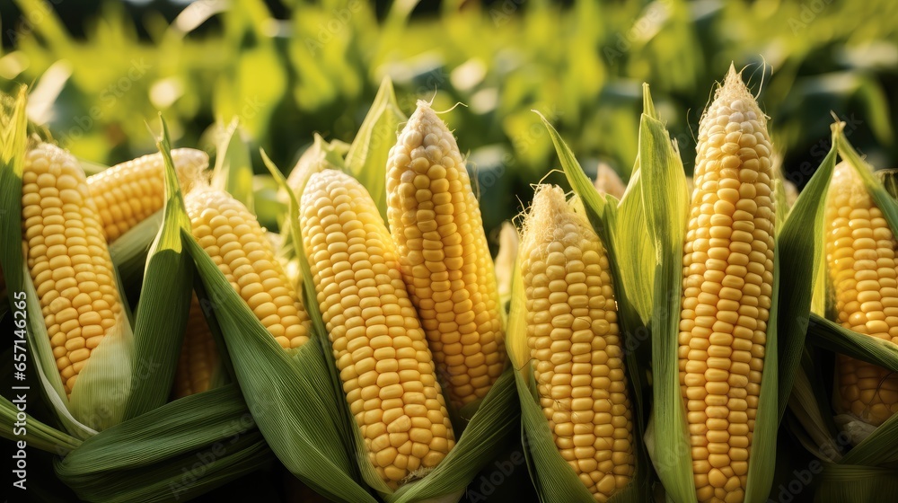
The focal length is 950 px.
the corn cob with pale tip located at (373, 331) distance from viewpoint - 50.1 centimetres
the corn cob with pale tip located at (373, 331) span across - 4.6 centimetres
